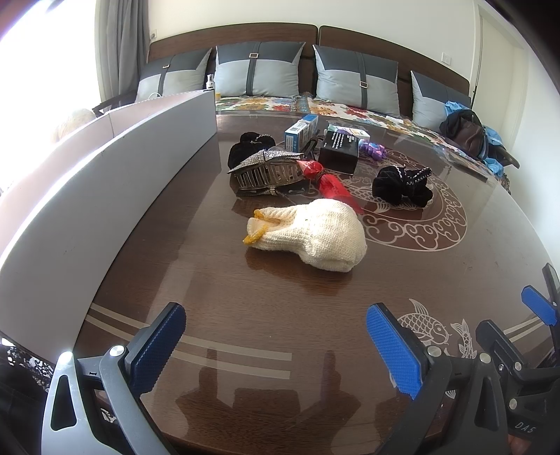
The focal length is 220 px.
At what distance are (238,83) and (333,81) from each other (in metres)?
0.56

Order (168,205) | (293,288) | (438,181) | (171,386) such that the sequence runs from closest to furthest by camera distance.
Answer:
(171,386) < (293,288) < (168,205) < (438,181)

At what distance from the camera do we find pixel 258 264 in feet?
0.61

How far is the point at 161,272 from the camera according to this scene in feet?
0.58

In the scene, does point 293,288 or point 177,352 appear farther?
point 293,288

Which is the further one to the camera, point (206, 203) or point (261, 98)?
point (261, 98)

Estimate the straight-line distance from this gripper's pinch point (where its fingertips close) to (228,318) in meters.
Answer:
0.05

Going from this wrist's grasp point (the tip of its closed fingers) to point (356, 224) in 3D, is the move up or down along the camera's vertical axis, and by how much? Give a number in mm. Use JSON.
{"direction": "up", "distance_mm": 50}

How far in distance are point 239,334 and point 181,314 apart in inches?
2.10

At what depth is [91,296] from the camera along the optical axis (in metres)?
0.14

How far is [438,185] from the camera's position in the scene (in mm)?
318

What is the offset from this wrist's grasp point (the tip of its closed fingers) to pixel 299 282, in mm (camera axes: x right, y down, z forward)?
(21, -2, 45)

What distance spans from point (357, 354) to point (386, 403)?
0.05m

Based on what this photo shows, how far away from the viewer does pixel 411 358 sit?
61mm

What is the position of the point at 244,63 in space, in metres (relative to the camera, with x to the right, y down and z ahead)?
(-0.176, -1.074, 0.950)

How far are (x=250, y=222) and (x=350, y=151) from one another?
0.650 feet

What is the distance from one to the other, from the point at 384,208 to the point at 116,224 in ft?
1.03

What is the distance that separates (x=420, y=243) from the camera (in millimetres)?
211

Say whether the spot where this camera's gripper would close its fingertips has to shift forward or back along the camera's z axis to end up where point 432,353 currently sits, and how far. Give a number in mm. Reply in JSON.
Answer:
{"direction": "back", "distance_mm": 71}

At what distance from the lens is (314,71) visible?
1.05 metres

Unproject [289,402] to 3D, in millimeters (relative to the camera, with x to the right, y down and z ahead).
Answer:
(10, 103, 112)

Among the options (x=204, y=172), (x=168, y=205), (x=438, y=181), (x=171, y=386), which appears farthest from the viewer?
(x=438, y=181)

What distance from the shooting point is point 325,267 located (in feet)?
0.55

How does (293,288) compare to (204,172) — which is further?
(204,172)

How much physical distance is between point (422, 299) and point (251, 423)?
0.18m

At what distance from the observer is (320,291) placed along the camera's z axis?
0.559 feet

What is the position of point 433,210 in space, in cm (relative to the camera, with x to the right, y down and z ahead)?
(24.0, -4.9, 25.8)
